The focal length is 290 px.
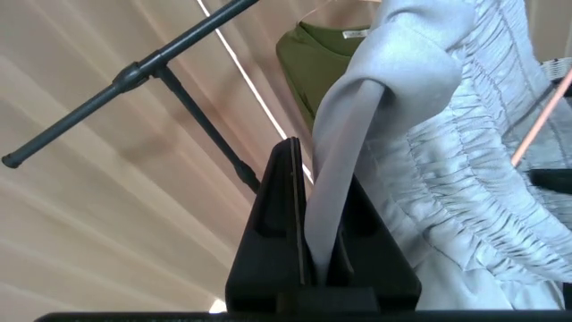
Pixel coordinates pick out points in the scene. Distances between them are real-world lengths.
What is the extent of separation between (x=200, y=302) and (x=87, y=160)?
890 millimetres

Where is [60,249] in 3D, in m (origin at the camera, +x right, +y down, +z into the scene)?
(-0.678, 0.270, 0.882)

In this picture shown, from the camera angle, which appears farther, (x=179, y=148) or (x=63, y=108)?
(x=179, y=148)

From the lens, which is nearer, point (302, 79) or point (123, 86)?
point (123, 86)

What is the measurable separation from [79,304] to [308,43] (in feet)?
3.935

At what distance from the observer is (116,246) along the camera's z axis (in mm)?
957

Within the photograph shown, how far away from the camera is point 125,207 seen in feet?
2.932

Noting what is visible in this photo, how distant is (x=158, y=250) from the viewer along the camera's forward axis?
1.047 meters

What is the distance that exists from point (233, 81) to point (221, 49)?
0.091m

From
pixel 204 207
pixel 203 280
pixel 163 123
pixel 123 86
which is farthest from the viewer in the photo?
pixel 203 280

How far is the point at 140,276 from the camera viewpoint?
1.089 meters

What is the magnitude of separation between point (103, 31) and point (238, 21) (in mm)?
285

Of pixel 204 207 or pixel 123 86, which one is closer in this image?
pixel 123 86

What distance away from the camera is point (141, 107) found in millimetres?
732

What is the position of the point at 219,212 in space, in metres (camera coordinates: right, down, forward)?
(-0.228, 0.187, 1.055)

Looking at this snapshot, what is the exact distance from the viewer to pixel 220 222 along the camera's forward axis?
108.3 cm

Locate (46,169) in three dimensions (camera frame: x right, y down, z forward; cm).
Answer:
(-59.5, 2.2, 72.8)

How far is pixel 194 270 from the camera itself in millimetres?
1189

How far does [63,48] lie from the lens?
0.586 metres

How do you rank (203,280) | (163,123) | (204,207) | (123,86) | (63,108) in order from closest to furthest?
(123,86) < (63,108) < (163,123) < (204,207) < (203,280)

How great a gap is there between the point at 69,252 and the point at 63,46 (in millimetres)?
648

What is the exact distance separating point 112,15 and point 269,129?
19.15 inches

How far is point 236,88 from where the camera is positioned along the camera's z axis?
78.7 cm
